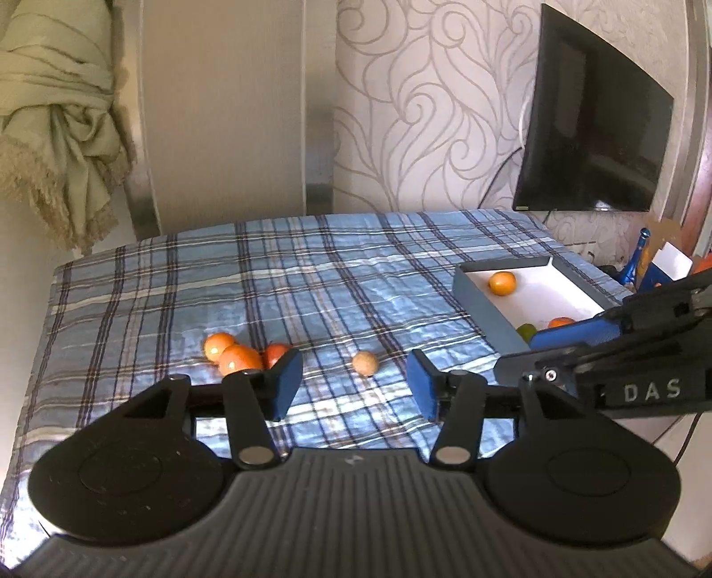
The spot at <298, 203> — depth?
(A) 1189 millimeters (B) 610 millimeters
Answer: B
The spot at <476, 69> — depth?
(A) 1039 millimeters (B) 353 millimeters (C) 606 millimeters
Answer: C
The spot at <189, 73> — depth?
(A) 1989 millimeters (B) 708 millimeters (C) 422 millimeters (D) 1186 millimeters
Answer: C
The spot at <90, 149> — depth?
(A) 219 millimeters (B) 360 millimeters (C) 134 millimeters
Answer: B
The spot at <239, 6> — depth?
(A) 216 millimeters (B) 383 millimeters (C) 121 millimeters (D) 68 millimeters
Answer: B
The spot at <338, 244> — depth?
(A) 324 millimeters (B) 211 millimeters (C) 498 millimeters
Answer: C
Give me the direct distance from the spot at <328, 60> to the spot at <239, 6>.
(A) 60 millimeters (B) 106 millimeters (C) 34 millimeters (D) 188 millimeters
Answer: D
From the camera, how far is the spot at <328, 60>?
(A) 118 millimeters (B) 472 millimeters (C) 236 millimeters
Answer: B
